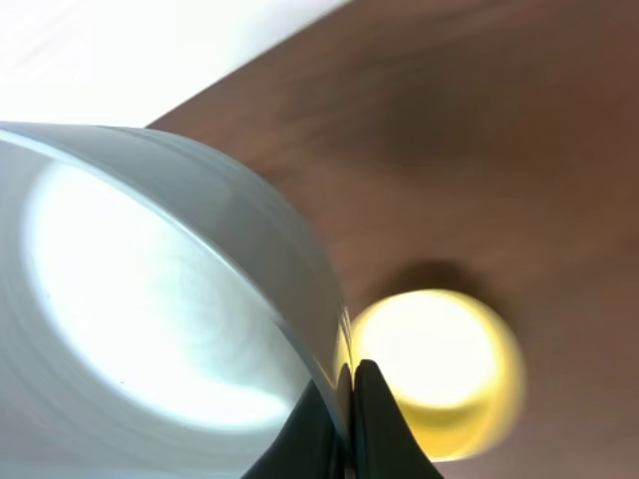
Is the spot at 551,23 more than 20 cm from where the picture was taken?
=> yes
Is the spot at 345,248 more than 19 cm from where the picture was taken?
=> yes
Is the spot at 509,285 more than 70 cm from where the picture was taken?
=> no
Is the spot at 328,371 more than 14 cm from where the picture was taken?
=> no
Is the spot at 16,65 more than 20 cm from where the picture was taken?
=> yes
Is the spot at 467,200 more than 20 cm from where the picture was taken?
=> yes
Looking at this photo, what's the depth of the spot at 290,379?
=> 13.2 cm
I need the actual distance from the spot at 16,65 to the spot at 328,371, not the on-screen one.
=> 57.1 cm
